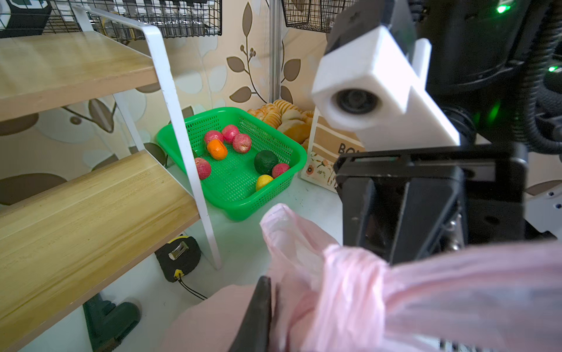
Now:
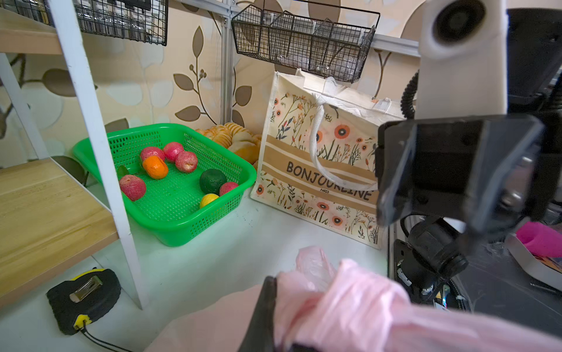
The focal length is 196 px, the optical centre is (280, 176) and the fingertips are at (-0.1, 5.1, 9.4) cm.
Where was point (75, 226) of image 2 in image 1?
[170, 208]
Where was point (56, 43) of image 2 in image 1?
[154, 74]
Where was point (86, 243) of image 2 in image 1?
[180, 221]
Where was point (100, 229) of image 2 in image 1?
[187, 210]
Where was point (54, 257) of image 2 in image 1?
[162, 232]
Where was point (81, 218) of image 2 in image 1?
[173, 201]
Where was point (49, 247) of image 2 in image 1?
[156, 223]
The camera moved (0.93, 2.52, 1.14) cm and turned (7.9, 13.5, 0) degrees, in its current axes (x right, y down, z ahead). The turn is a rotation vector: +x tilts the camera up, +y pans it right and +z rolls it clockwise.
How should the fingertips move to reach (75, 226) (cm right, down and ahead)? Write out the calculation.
In image 1: (170, 208)
Lens distortion: small
Without the rotation = (170, 208) rotated by (-7.9, -13.5, 0) degrees = (92, 246)
Disparity in y = 246 - 226 = 20 px
Pixels from centre = 246 - 176 = 70 px
Depth = (focal length × move down - pixels from centre × move ahead) / disparity = (196 × 2.52 - 70 × 1.14) / 20 = (493.92 - 79.8) / 20 = 414.12 / 20 = 20.7 cm
Right of the camera ≈ -21.8 cm
Down from the camera ≈ 5.0 cm
From the fingertips = (right, down, depth) - fingertips = (-21.8, 5.0, 20.7) - (-0.1, 5.1, 9.4) = (-21.7, -0.1, 11.3) cm
Would the fingertips close on that exact spot? no
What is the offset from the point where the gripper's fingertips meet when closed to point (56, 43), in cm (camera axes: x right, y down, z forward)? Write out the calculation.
In image 1: (154, 74)
Lens distortion: small
Without the rotation = (154, 74) rotated by (-7.9, -13.5, 0) degrees = (88, 90)
Disparity in y = 90 - 43 = 47 px
Pixels from centre = 90 - 176 = -86 px
Depth = (focal length × move down - pixels from centre × move ahead) / disparity = (196 × 2.52 - (-86) × 1.14) / 47 = (493.92 - (-98.04)) / 47 = 591.96 / 47 = 12.6 cm
Right of the camera ≈ -14.4 cm
Down from the camera ≈ -8.0 cm
From the fingertips = (right, down, depth) - fingertips = (-14.4, -8.0, 12.6) - (-0.1, 5.1, 9.4) = (-14.3, -13.1, 3.2) cm
Would the fingertips close on that exact spot? no
